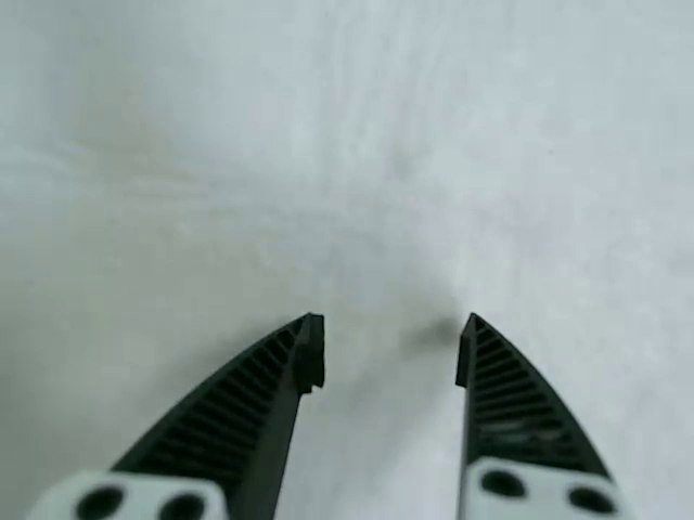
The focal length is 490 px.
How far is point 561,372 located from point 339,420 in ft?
0.195

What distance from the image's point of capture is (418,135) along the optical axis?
0.128 metres

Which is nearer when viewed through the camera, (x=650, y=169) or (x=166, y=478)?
(x=166, y=478)

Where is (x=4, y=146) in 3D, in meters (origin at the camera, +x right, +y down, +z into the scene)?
(-0.096, -0.031, 0.137)

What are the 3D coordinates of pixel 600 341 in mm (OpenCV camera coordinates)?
(65, 21, 126)

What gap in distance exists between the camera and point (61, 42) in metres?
0.134

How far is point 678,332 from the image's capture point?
0.125 meters

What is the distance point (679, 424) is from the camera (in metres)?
0.125

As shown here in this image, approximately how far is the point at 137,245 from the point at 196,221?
0.018 m

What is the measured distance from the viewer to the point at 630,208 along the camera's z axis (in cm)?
12.5

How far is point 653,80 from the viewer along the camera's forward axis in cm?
12.3

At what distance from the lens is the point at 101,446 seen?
0.454 feet

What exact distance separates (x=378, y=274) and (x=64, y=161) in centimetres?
9.2

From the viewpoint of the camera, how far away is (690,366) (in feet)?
0.409

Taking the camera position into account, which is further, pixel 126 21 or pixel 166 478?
pixel 126 21

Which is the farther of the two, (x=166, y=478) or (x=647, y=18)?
(x=647, y=18)

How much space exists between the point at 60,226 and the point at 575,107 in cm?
14.1

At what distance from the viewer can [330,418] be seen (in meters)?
0.133

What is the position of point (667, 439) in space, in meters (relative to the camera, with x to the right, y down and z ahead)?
(0.082, 0.046, 0.126)

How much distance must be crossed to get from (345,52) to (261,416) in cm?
9.3

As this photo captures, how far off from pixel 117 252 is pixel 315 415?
2.77 inches
